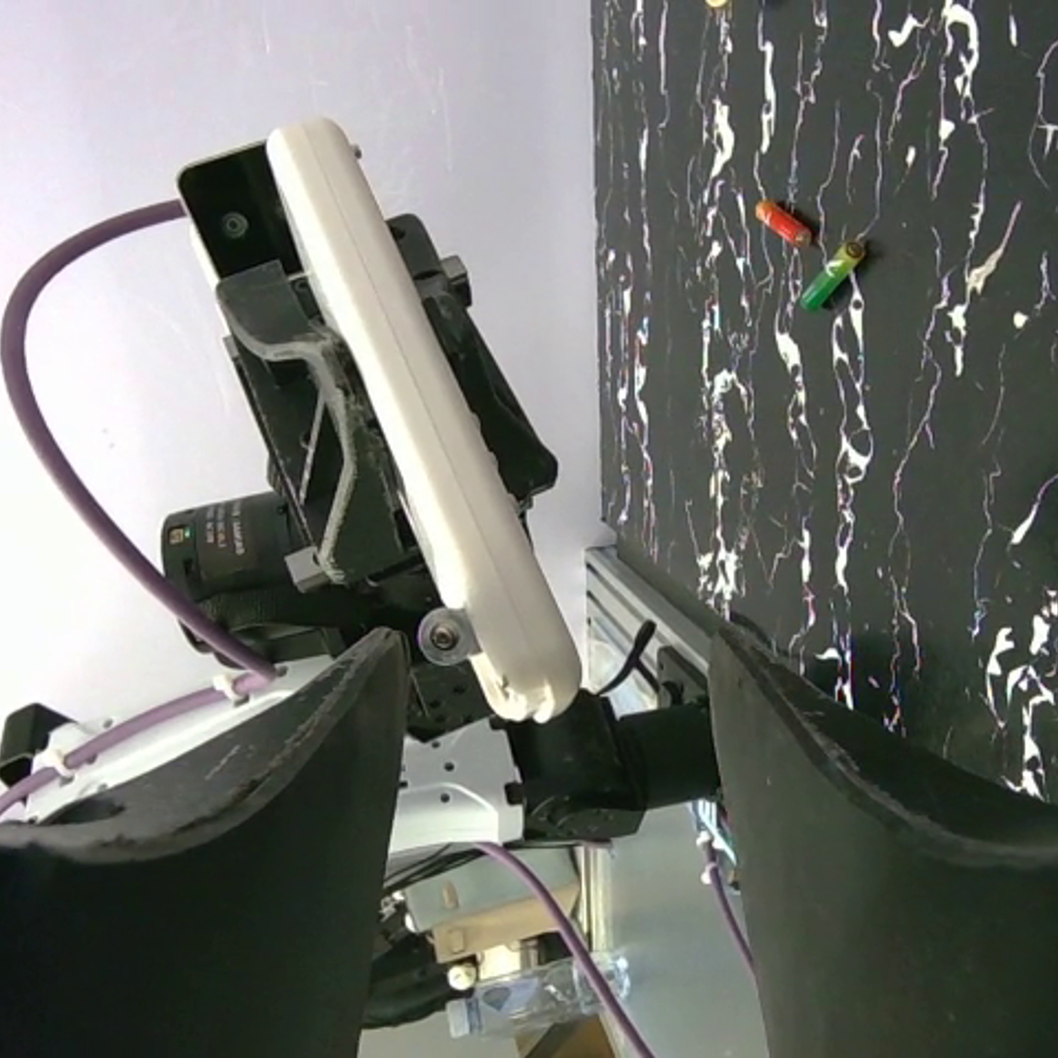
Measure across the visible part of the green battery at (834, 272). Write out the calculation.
Physical size ≈ 3.9 cm
Edges: (806, 307), (860, 242)
Size in the image = √((860 − 806)² + (307 − 242)²) = 85 px
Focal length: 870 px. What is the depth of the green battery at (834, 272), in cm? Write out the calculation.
Distance = focal length × physical size / size in the image = 870 × 3.9 / 85 = 39.9 cm
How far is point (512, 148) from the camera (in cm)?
71.5
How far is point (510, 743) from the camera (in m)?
0.515
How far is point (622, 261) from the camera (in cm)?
66.8
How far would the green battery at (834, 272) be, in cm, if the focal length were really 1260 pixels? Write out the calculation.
Distance = focal length × physical size / size in the image = 1260 × 3.9 / 85 = 57.8 cm
